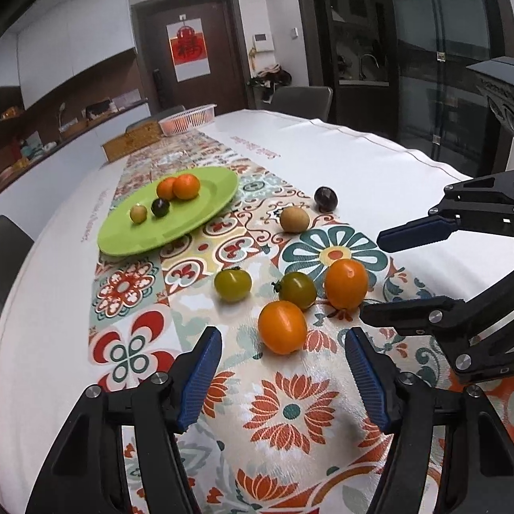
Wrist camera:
For someone behind the camera facing the same way, is the green plate at 119,238 on their right-hand side?
Options: yes | no
=> no
If the wicker box at 146,134 had to be moved to sit on the centre marker, should it go right or left?
Options: left | right
=> right
